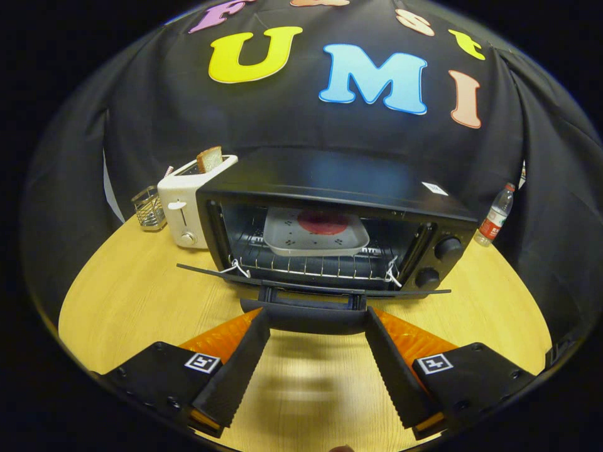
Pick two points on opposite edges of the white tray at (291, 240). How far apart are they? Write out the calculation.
Physical size ~ 14.3 cm
Edge pixels: (264, 230), (368, 238)
Size in pixels = sqrt((368 - 264)**2 + (238 - 230)**2) = 104 px
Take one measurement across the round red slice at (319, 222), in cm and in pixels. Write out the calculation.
Physical size ~ 7.4 cm
Edge pixels: (298, 220), (347, 225)
Size in pixels = sqrt((347 - 298)**2 + (225 - 220)**2) = 49 px
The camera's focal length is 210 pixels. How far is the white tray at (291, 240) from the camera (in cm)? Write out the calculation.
Depth = focal length * physical size / size in pixels = 210 * 14.3 / 104 = 28.9 cm
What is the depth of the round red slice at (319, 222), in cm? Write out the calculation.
Depth = focal length * physical size / size in pixels = 210 * 7.4 / 49 = 31.7 cm
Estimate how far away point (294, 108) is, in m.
0.52
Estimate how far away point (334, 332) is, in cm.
15.1
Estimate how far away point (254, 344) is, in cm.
10.6
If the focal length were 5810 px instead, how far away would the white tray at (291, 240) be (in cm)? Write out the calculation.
Depth = focal length * physical size / size in pixels = 5810 * 14.3 / 104 = 798.9 cm
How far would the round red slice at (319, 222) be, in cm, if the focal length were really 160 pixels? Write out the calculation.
Depth = focal length * physical size / size in pixels = 160 * 7.4 / 49 = 24.2 cm
